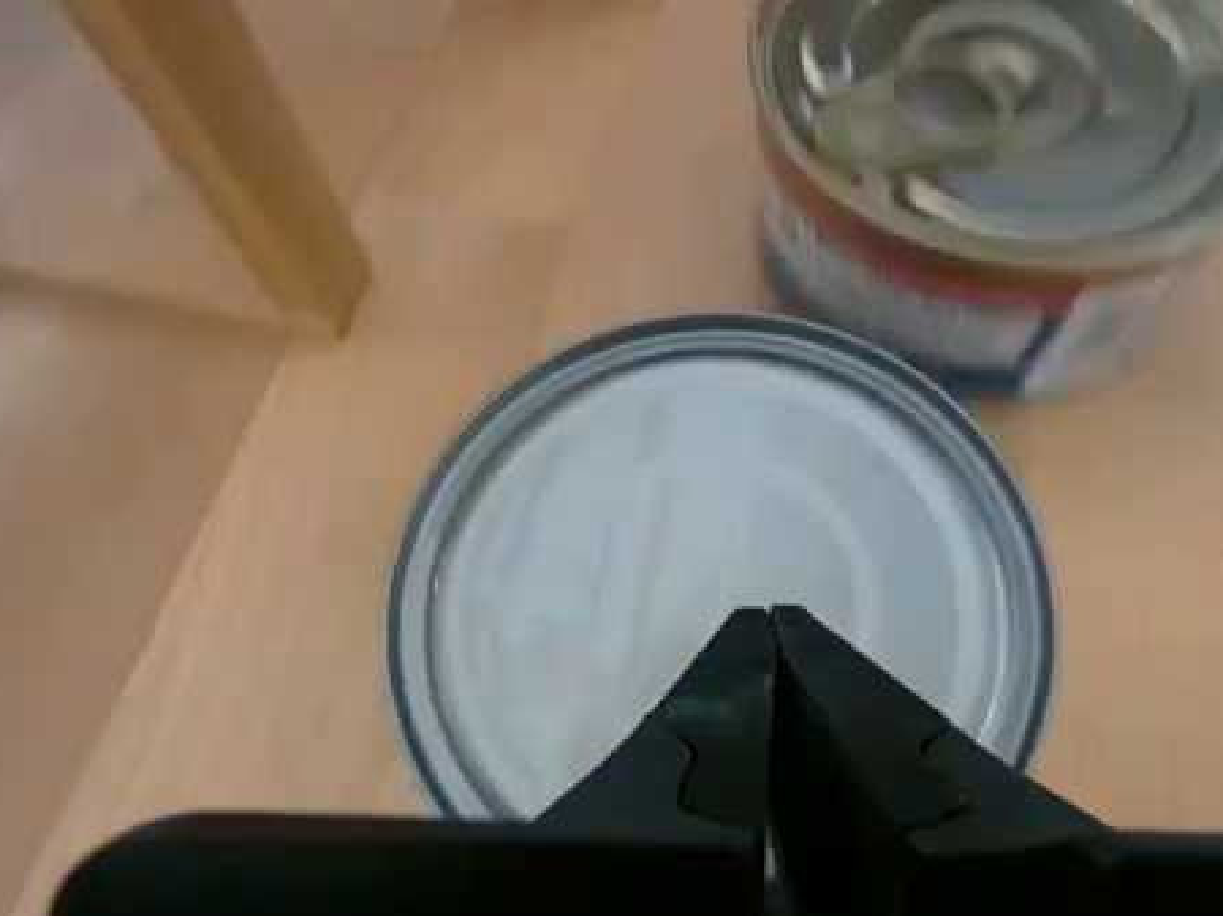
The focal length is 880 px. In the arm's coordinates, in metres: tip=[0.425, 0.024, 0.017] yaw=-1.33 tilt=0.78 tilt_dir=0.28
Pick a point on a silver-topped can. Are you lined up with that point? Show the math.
Silver-topped can: pixel (718, 588)
Going straight down, the gripper lands at: (759, 698)
Offset right in the picture ≈ -0.006 m
Offset up in the picture ≈ 0.013 m
Picture right, in the arm's axes = (cos(yaw), sin(yaw)) = (cos(-1.33), sin(-1.33)) = (0.238, -0.971)
Picture up, in the arm's axes = (-sin(yaw), cos(yaw)) = (0.971, 0.238)
Move = offset right × picture right + offset up × picture up = -0.006 × (0.238, -0.971) + 0.013 × (0.971, 0.238) = (0.011, 0.009) m
Target = tip + move = (0.425, 0.024) + (0.011, 0.009) = (0.436, 0.033) m
Distance to move = √(0.011² + 0.009²) = 0.014 m
Lined up (within 0.02 m)? 0.014 < 0.02, so yes
